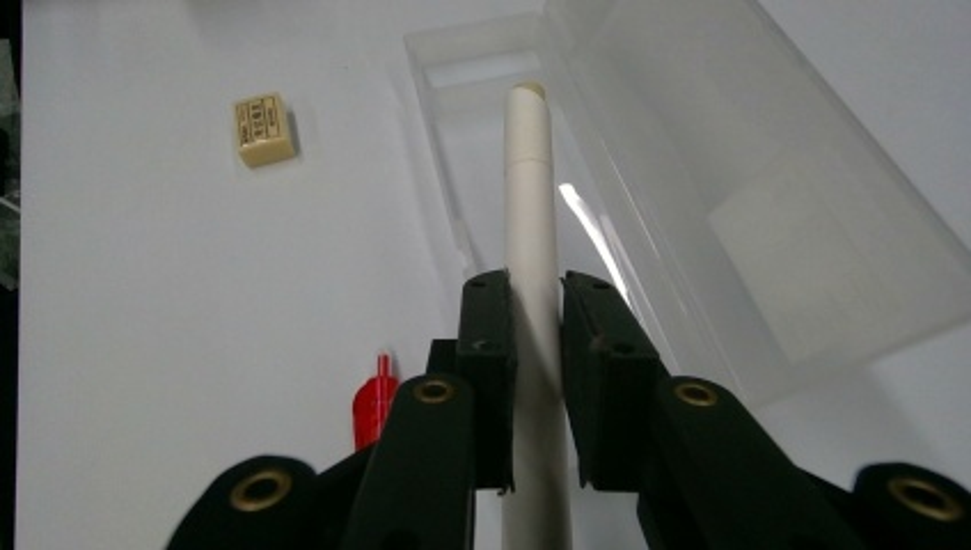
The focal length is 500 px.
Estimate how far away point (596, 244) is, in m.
0.209
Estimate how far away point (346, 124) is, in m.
0.245
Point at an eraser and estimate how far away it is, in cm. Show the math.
Pixel: (264, 140)
Edge pixels: (237, 135), (286, 125)
Size in the image = sqrt((286 - 237)**2 + (135 - 125)**2) = 50 px
True size ~ 2.2 cm
Distance from the camera = focal length * true size / size in the image = 500 * 2.2 / 50 = 22.0 cm
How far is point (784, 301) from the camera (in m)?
0.147
